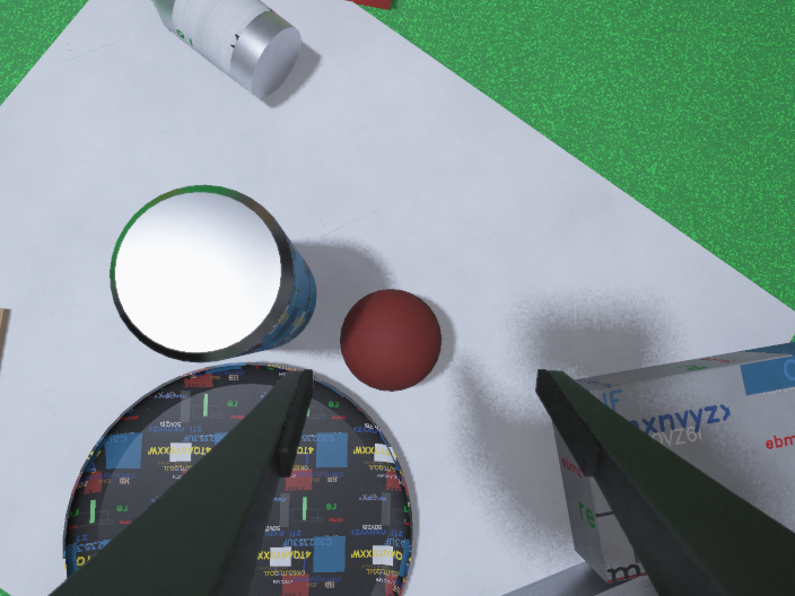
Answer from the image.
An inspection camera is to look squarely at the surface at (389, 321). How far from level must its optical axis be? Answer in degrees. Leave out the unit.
68
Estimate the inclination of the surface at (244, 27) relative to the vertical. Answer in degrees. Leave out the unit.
83
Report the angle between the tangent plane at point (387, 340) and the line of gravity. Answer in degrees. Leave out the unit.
82
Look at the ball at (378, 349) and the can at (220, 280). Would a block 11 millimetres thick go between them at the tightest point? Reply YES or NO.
YES.
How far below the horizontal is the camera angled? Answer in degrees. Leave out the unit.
84
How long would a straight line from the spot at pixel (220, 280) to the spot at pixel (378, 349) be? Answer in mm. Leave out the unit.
94
